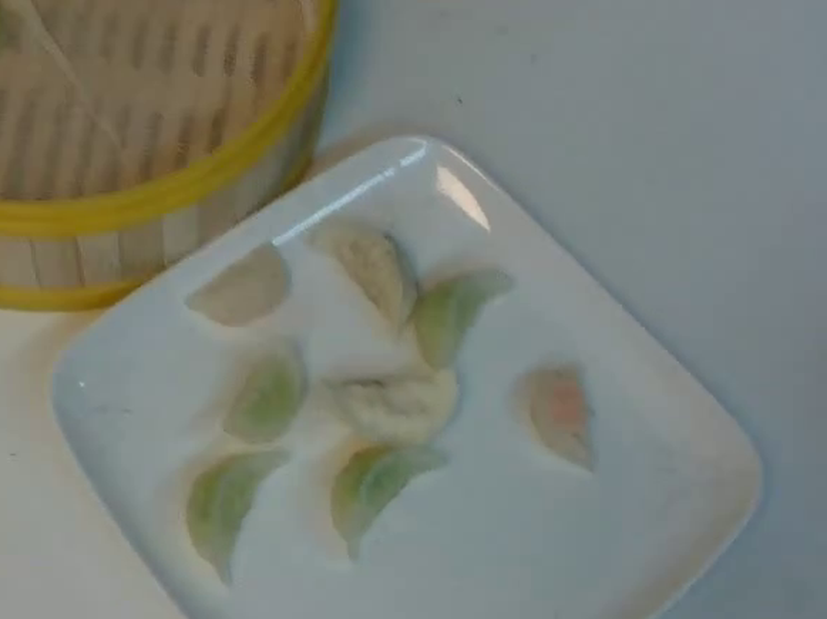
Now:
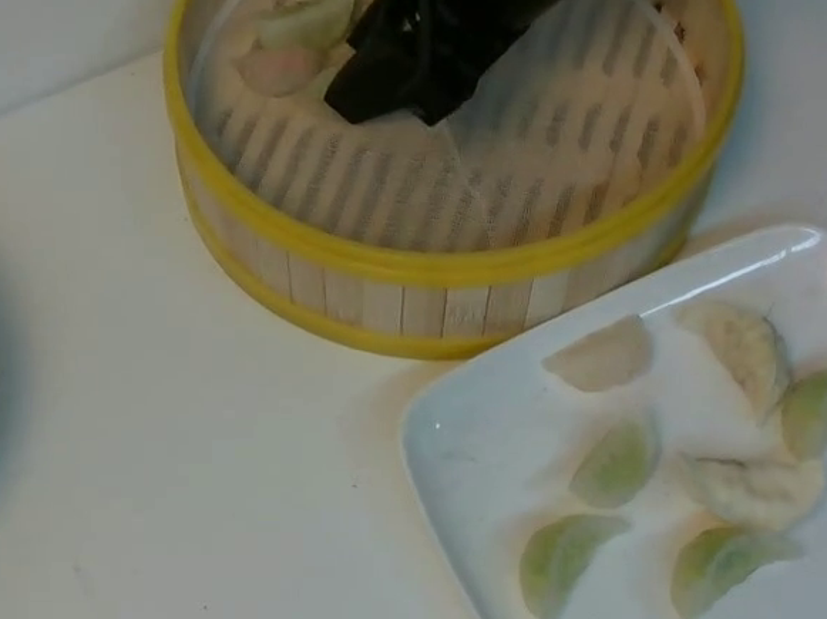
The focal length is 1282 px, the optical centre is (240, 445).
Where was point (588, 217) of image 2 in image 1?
[211, 144]
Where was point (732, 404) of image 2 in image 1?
[370, 322]
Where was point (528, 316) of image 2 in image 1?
[165, 254]
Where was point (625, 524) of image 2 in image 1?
[283, 456]
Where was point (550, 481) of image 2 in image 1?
[206, 423]
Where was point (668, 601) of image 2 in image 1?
[331, 526]
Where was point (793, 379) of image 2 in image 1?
[420, 291]
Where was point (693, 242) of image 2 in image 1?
[317, 161]
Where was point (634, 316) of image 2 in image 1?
[267, 244]
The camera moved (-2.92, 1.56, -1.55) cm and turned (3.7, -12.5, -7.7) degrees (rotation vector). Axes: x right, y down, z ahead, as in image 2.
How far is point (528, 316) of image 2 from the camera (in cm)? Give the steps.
Match in image 1: (165, 254)
Lens distortion: small
With the camera's turn undone = (165, 254) rotated by (-3.7, 12.5, 7.7) degrees = (466, 347)
Shift in x = 466 - 528 = -62 px
Pixels from centre = 466 - 240 = 226 px
Depth = (focal length × move right - pixels from centre × move ahead) / shift = (1282 × (-2.92) - 226 × (-1.55)) / (-62) = (-3743.44 - (-350.3)) / (-62) = -3393.14 / (-62) = 54.7 cm
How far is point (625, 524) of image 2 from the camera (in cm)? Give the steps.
Match in image 1: (283, 456)
Lens distortion: small
With the camera's turn undone = (283, 456) rotated by (-3.7, 12.5, 7.7) degrees = (562, 566)
Shift in x = 562 - 625 = -63 px
Pixels from centre = 562 - 240 = 322 px
Depth = (focal length × move right - pixels from centre × move ahead) / shift = (1282 × (-2.92) - 322 × (-1.55)) / (-63) = (-3743.44 - (-499.1)) / (-63) = -3244.34 / (-63) = 51.5 cm
